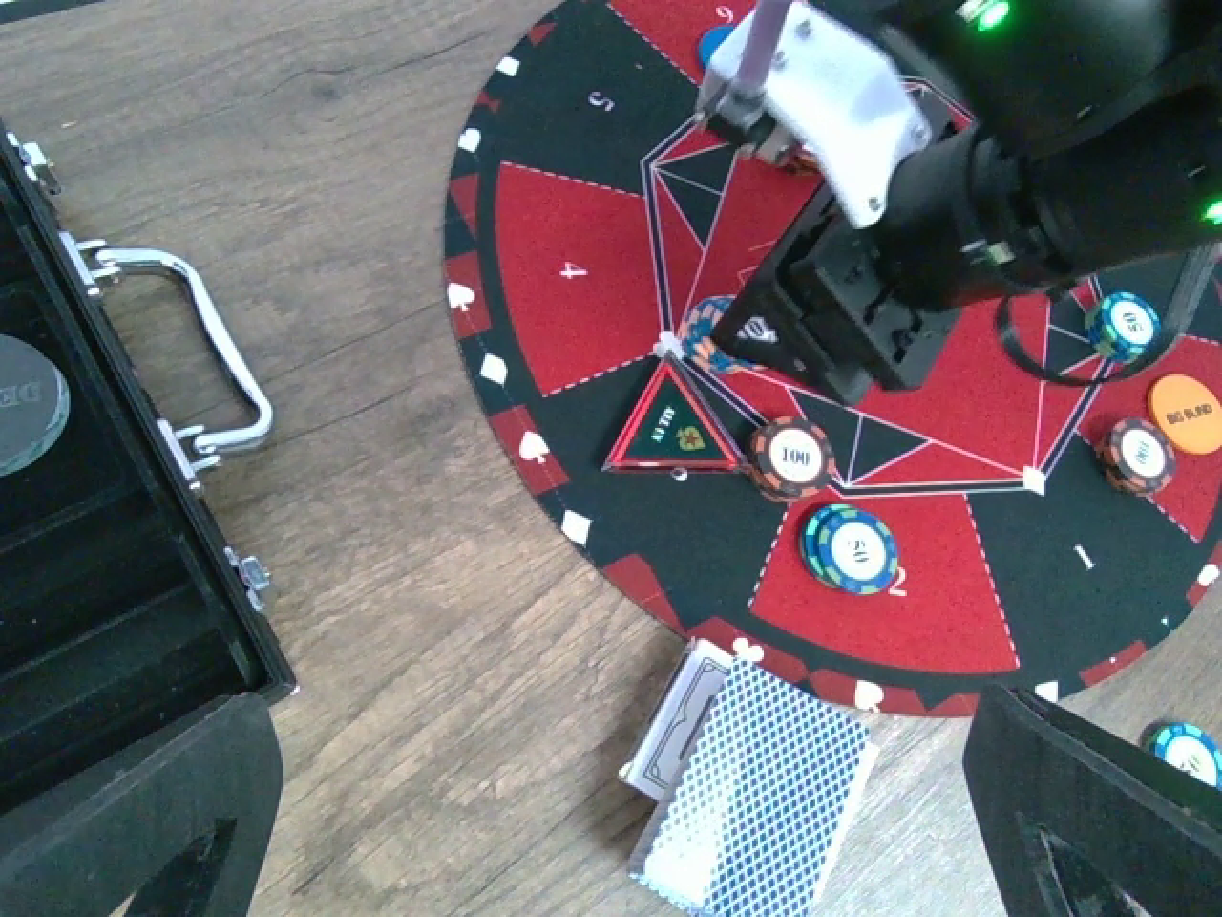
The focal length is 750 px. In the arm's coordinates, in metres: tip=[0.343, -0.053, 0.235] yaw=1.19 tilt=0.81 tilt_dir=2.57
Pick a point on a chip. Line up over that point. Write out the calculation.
Chip: pixel (791, 457)
Where the gripper would land: (518, 744)
Error right in the picture ≈ 0.123 m
Error up in the picture ≈ 0.127 m
Picture right, in the arm's axes = (cos(yaw), sin(yaw)) = (cos(1.19), sin(1.19)) = (0.372, 0.928)
Picture up, in the arm's axes = (-sin(yaw), cos(yaw)) = (-0.928, 0.372)
Move = error right × picture right + error up × picture up = 0.123 × (0.372, 0.928) + 0.127 × (-0.928, 0.372) = (-0.072, 0.161) m
Goal = tip + move = (0.343, -0.053) + (-0.072, 0.161) = (0.271, 0.108) m
Distance to move = √((-0.072)² + 0.161²) = 0.176 m
Lined up before the move (within 0.02 m)? 0.176 ≥ 0.02, so no
